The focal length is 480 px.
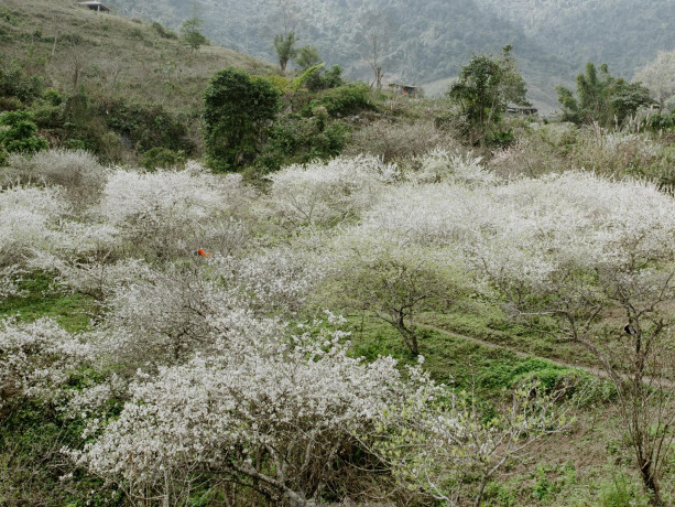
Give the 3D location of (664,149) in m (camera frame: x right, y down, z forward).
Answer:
(18.07, -5.75, 26.14)

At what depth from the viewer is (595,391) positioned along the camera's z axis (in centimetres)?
1110

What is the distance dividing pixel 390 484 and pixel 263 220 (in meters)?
15.4

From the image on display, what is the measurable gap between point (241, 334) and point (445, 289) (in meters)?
6.18

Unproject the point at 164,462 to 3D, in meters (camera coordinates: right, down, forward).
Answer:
(-2.87, 3.46, 7.91)

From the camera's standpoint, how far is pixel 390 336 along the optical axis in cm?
1505

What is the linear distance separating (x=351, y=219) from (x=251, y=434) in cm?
1503

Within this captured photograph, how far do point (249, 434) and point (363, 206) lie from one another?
16654 millimetres

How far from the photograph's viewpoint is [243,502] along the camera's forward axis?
30.3 feet

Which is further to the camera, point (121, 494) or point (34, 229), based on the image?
point (34, 229)

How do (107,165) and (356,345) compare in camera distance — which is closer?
(356,345)

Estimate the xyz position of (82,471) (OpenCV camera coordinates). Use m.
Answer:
(-5.88, 5.00, 10.97)

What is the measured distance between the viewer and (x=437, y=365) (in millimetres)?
13308

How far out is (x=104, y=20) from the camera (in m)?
62.9

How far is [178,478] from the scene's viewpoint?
8577mm

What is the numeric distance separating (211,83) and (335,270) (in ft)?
79.0

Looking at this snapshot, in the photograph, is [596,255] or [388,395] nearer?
[388,395]

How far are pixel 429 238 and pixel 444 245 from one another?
0.63 m

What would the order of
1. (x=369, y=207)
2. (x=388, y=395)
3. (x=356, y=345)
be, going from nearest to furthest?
(x=388, y=395) < (x=356, y=345) < (x=369, y=207)

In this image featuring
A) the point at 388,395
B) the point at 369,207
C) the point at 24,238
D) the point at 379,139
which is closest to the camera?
the point at 388,395

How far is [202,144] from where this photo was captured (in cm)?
3830

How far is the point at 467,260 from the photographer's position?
48.8ft

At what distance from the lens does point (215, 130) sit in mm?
32195
